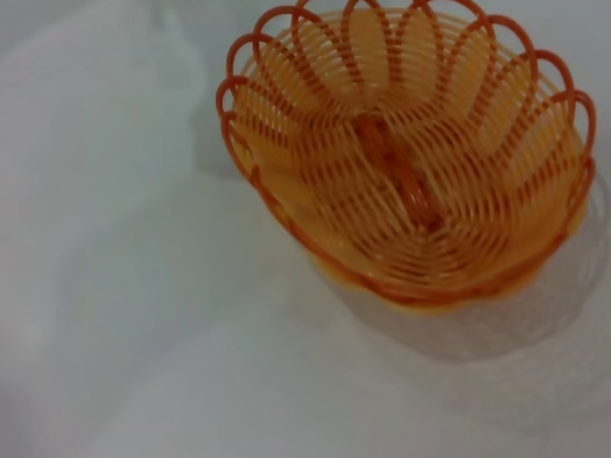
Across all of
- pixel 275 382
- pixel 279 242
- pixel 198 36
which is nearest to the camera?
pixel 275 382

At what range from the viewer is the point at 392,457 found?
0.25 meters

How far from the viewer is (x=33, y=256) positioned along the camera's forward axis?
13.29 inches

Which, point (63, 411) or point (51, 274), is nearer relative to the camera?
point (63, 411)

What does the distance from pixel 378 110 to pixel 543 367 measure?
0.14 meters

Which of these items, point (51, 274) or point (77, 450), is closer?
point (77, 450)

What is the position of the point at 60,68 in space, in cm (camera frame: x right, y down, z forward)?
(-14.9, -9.8, 43.6)

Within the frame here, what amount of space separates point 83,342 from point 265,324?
0.08 m

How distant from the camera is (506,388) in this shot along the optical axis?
0.26 metres

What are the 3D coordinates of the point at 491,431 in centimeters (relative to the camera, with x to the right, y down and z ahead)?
(6.7, 7.3, 25.4)

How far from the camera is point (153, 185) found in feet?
1.18

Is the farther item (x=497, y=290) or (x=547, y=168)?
(x=547, y=168)

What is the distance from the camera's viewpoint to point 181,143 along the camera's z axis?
0.38 meters

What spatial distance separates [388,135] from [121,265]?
137 millimetres

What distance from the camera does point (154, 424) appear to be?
0.895 ft

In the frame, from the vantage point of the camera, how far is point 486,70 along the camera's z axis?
316 mm

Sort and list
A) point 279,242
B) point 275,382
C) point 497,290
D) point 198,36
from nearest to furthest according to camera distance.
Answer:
point 497,290 → point 275,382 → point 279,242 → point 198,36

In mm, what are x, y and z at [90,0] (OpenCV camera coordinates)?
(-145, -154, 482)

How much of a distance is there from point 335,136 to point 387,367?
111 millimetres

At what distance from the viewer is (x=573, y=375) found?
264mm

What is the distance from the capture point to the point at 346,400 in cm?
26.9

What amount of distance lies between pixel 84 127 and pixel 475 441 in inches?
10.53

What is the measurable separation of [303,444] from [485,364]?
0.08 metres
